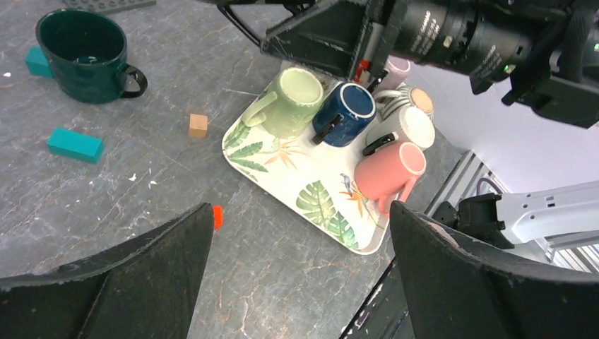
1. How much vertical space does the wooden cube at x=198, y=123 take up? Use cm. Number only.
2.5
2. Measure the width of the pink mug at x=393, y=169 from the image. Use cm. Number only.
12.1
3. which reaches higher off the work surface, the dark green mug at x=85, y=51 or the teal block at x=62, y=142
dark green mug
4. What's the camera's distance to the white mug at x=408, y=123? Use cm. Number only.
53.1
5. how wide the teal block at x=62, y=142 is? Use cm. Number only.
3.1
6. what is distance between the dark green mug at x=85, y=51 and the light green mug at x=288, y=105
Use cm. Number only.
28.8
